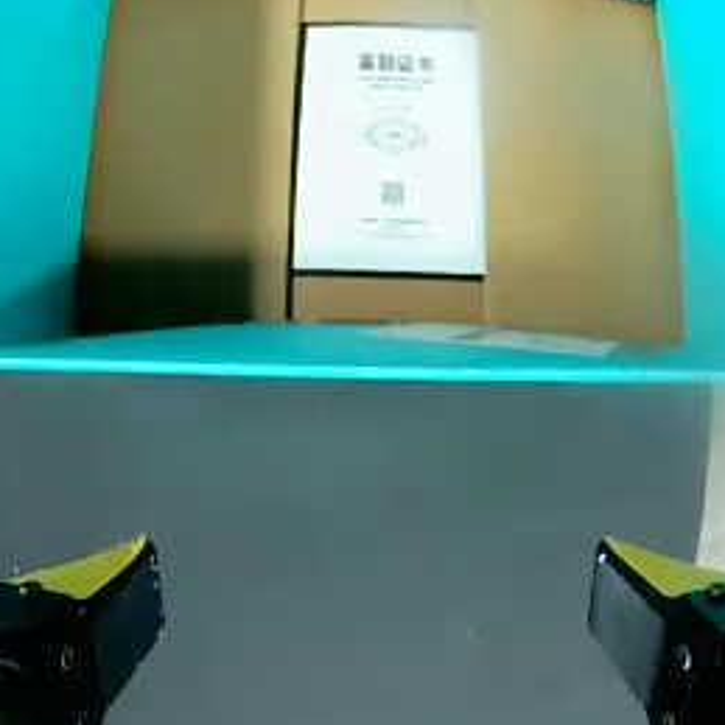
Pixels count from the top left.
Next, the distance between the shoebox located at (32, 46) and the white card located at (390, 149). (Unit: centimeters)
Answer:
About 22.2 centimeters
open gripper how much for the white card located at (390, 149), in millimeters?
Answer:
About 111 millimeters
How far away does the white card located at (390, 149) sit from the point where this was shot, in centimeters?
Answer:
About 34.7 centimeters
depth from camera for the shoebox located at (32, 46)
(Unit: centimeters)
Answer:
About 25.0 centimeters
